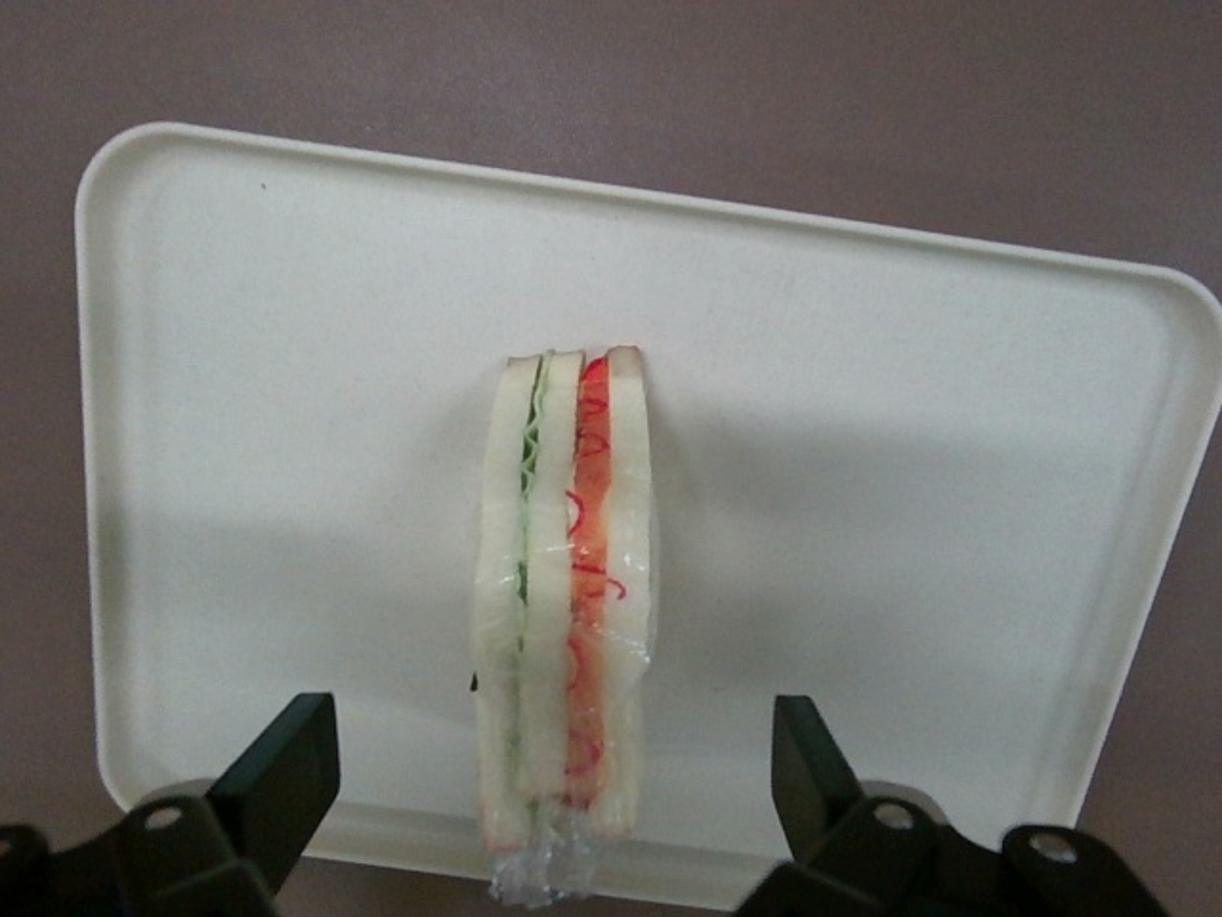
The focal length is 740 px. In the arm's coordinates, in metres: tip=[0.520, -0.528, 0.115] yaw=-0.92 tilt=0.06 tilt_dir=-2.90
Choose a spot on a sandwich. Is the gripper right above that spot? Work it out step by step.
Sandwich: at (568, 612)
Spot straight below the gripper: (569, 656)
Error right in the image ~ -0.001 m
Error up in the image ~ 0.011 m
Image right, in the arm's axes = (cos(yaw), sin(yaw)) = (cos(-0.92), sin(-0.92)) = (0.606, -0.796)
Image up, in the arm's axes = (-sin(yaw), cos(yaw)) = (0.796, 0.606)
Move = error right * image right + error up * image up = -0.001 * (0.606, -0.796) + 0.011 * (0.796, 0.606) = (0.008, 0.007) m
Goal = tip + move = (0.520, -0.528) + (0.008, 0.007) = (0.528, -0.521) m
Length of the move = sqrt(0.008**2 + 0.007**2) = 0.011 m
Lined up (within 0.02 m)? 0.011 < 0.02, so yes
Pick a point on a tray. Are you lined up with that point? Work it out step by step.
Tray: at (289, 383)
Spot straight below the gripper: (569, 656)
Error right in the image ~ -0.104 m
Error up in the image ~ 0.060 m
Image right, in the arm's axes = (cos(yaw), sin(yaw)) = (cos(-0.92), sin(-0.92)) = (0.606, -0.796)
Image up, in the arm's axes = (-sin(yaw), cos(yaw)) = (0.796, 0.606)
Move = error right * image right + error up * image up = -0.104 * (0.606, -0.796) + 0.060 * (0.796, 0.606) = (-0.015, 0.119) m
Goal = tip + move = (0.520, -0.528) + (-0.015, 0.119) = (0.505, -0.409) m
Length of the move = sqrt((-0.015)**2 + 0.119**2) = 0.120 m
Lined up (within 0.02 m)? 0.120 >= 0.02, so no
